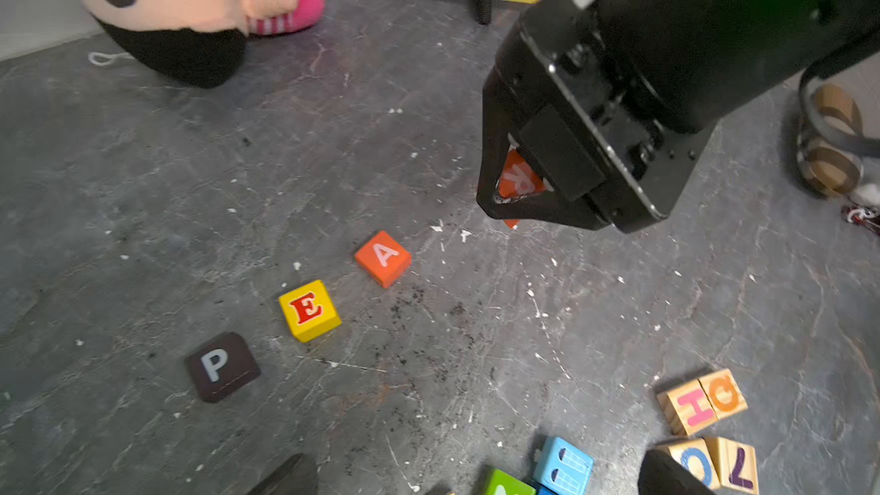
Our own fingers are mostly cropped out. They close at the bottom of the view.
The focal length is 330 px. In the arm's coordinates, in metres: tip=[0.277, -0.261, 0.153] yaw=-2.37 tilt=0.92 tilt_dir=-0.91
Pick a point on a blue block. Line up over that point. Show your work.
Blue block: pixel (564, 469)
Going straight down, the gripper lands at: (447, 465)
Offset right in the picture ~ 0.074 m
Offset up in the picture ~ -0.002 m
Picture right, in the arm's axes = (cos(yaw), sin(yaw)) = (cos(-2.37), sin(-2.37)) = (-0.717, -0.697)
Picture up, in the arm's axes = (-sin(yaw), cos(yaw)) = (0.697, -0.717)
Move = offset right * picture right + offset up * picture up = 0.074 * (-0.717, -0.697) + (-0.002) * (0.697, -0.717) = (-0.054, -0.050) m
Target = tip + move = (0.277, -0.261) + (-0.054, -0.050) = (0.223, -0.311) m
Length of the move = sqrt((-0.054)**2 + (-0.050)**2) = 0.074 m
Lined up to begin with (within 0.02 m)? 0.074 >= 0.02, so no
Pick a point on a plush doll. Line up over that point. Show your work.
Plush doll: pixel (184, 38)
Going straight down, the gripper lands at: (447, 465)
Offset right in the picture ~ -0.212 m
Offset up in the picture ~ 0.269 m
Picture right, in the arm's axes = (cos(yaw), sin(yaw)) = (cos(-2.37), sin(-2.37)) = (-0.717, -0.697)
Picture up, in the arm's axes = (-sin(yaw), cos(yaw)) = (0.697, -0.717)
Move = offset right * picture right + offset up * picture up = -0.212 * (-0.717, -0.697) + 0.269 * (0.697, -0.717) = (0.339, -0.045) m
Target = tip + move = (0.277, -0.261) + (0.339, -0.045) = (0.616, -0.306) m
Length of the move = sqrt(0.339**2 + (-0.045)**2) = 0.342 m
Lined up to begin with (within 0.02 m)? 0.342 >= 0.02, so no
